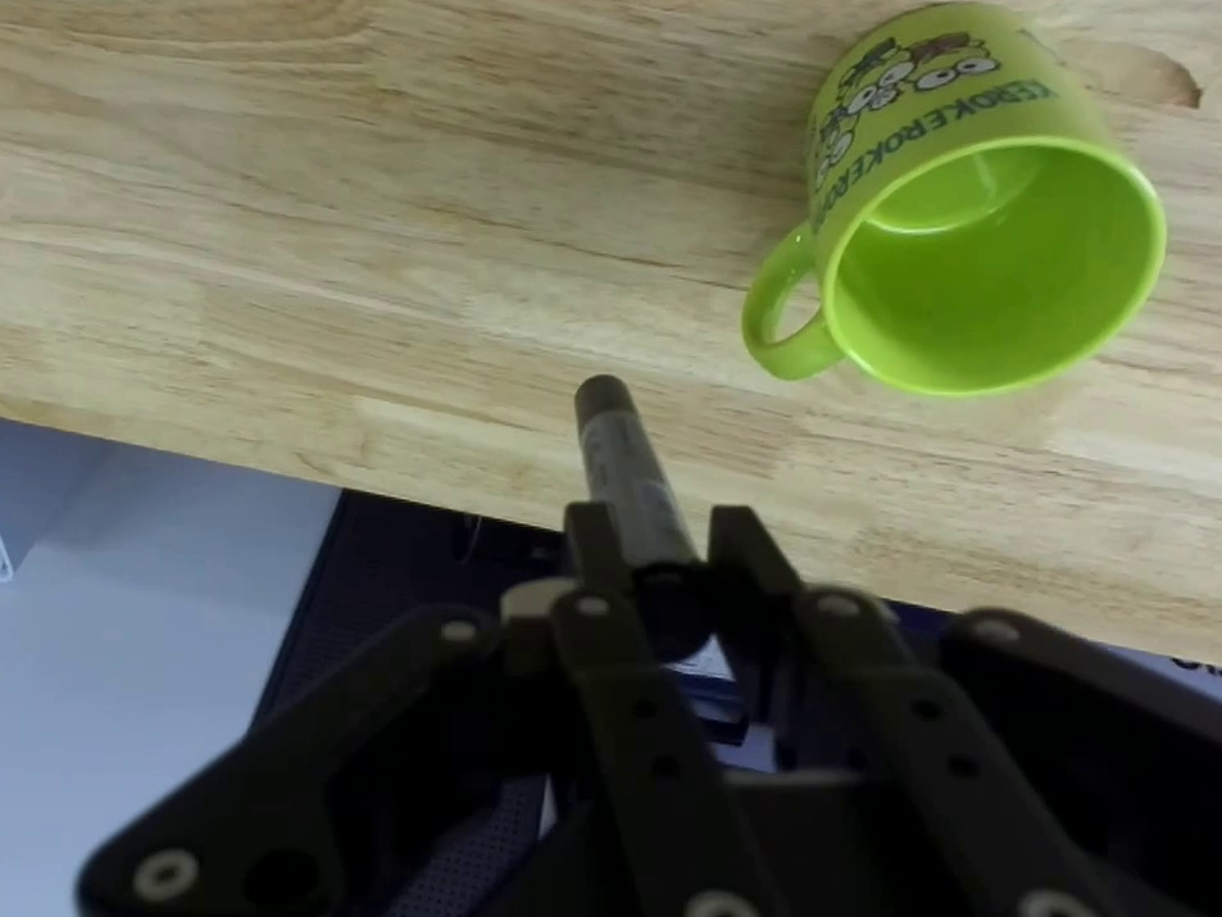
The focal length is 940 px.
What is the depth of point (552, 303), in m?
0.405
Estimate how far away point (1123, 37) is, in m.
0.298
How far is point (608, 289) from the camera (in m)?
0.396
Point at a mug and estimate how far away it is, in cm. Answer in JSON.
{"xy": [980, 239], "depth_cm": 32.8}
